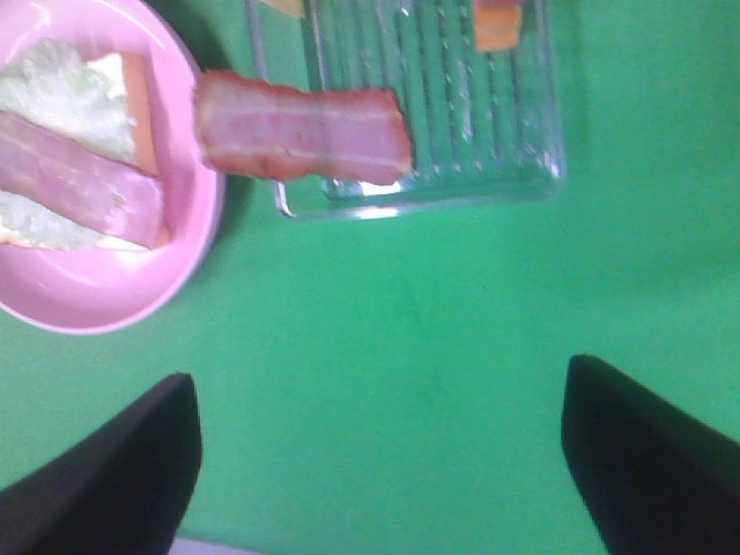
hmm, the bacon strip located at (303, 132)... left of my hand or right?
left
How much approach distance remains between the fingertips and the bacon strip located at (303, 132), in m? A rough figure will do.
0.17 meters
End effector frame, image vertical: up or down toward the bacon strip located at (303, 132)?
up
